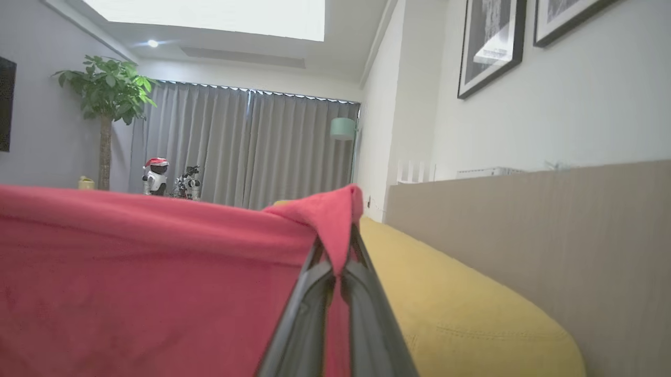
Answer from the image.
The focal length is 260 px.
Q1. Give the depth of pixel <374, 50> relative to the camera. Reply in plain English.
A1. Roughly 2.56 m.

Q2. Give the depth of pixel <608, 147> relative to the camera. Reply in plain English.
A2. Roughly 0.60 m.

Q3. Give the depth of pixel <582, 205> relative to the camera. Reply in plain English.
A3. Roughly 0.40 m.

